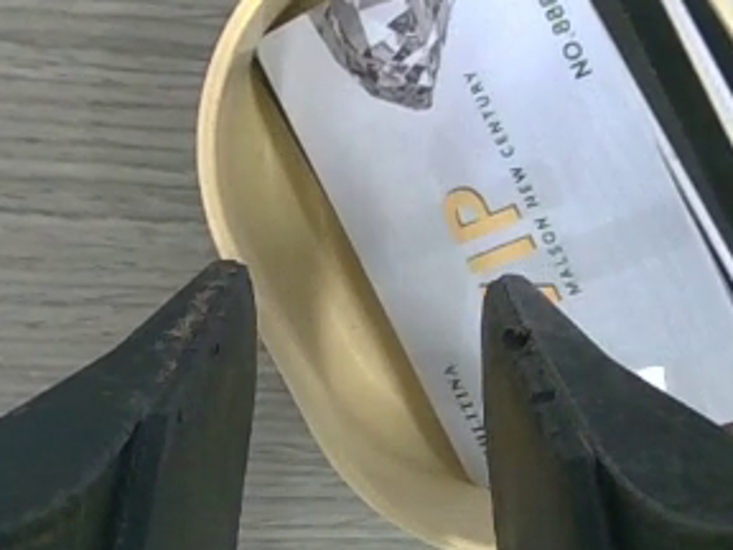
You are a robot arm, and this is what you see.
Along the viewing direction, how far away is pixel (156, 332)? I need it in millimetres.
approx. 119 mm
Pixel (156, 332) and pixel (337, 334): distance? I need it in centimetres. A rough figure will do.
approx. 6 cm
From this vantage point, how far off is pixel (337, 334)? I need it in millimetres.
approx. 176 mm
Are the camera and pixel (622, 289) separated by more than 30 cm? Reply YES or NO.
NO
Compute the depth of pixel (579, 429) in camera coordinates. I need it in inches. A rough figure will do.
approx. 4 in
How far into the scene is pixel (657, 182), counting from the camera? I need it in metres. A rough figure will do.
approx. 0.16 m
